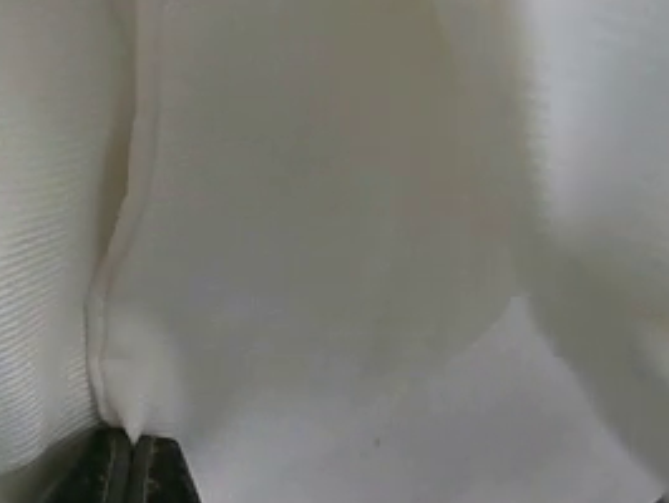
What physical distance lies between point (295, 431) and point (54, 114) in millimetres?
85

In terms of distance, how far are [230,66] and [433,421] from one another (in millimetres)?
111

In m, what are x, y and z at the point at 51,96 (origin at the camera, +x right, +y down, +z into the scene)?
(-0.035, -0.019, 0.119)

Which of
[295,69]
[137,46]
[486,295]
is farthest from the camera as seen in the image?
[486,295]

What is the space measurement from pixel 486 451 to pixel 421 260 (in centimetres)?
8.5

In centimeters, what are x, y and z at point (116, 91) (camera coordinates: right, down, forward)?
(-2.8, -2.1, 12.8)

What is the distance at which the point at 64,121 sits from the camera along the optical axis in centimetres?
12.2

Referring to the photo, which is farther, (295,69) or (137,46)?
(295,69)

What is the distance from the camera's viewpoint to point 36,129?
118 millimetres

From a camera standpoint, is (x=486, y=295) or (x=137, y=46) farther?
(x=486, y=295)

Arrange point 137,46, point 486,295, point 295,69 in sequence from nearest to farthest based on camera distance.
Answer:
point 137,46 < point 295,69 < point 486,295

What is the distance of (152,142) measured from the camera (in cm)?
13.5

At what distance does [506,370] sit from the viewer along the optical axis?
0.804ft

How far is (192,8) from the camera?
5.29 inches

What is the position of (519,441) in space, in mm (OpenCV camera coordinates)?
(48, 51, 269)

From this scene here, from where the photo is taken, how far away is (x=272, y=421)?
176 millimetres

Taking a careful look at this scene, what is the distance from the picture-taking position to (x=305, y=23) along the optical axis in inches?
5.91

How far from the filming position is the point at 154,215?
139 mm

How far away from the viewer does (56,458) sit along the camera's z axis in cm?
13.6

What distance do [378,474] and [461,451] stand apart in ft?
0.117

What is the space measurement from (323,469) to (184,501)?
9.0 centimetres
